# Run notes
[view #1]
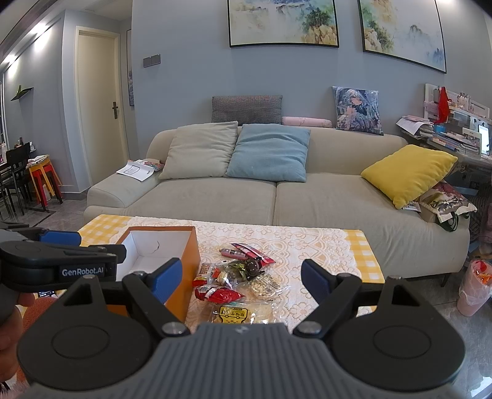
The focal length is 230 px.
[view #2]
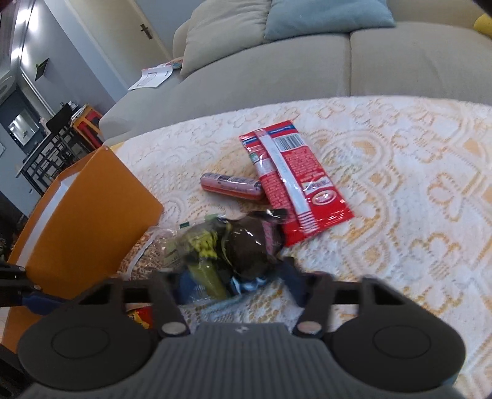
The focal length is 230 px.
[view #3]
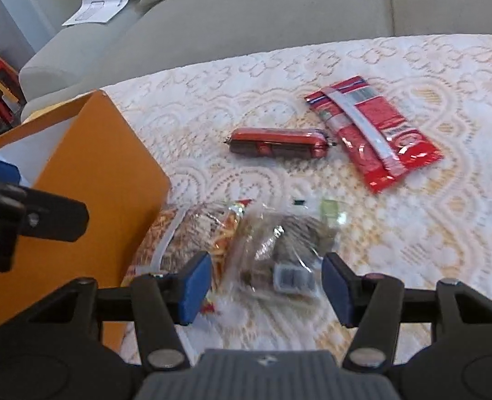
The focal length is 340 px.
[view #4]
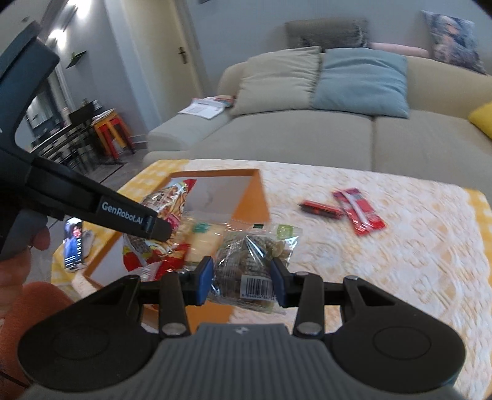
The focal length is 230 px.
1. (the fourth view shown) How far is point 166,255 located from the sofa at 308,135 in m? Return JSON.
{"result_m": 0.70}
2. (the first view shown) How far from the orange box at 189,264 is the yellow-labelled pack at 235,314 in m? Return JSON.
{"result_m": 0.19}
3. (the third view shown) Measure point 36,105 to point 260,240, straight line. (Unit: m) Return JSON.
{"result_m": 0.90}
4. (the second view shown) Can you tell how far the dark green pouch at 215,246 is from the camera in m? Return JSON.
{"result_m": 0.14}
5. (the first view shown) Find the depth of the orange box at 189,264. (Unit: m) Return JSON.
{"result_m": 0.55}
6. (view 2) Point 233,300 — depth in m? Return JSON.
{"result_m": 0.17}
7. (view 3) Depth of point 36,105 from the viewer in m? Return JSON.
{"result_m": 0.82}
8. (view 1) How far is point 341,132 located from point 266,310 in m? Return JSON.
{"result_m": 1.29}
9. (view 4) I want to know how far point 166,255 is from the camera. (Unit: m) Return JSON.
{"result_m": 0.20}
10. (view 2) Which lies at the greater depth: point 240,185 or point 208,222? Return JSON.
{"result": "point 240,185"}
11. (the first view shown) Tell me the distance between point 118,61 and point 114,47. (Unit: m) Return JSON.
{"result_m": 0.23}
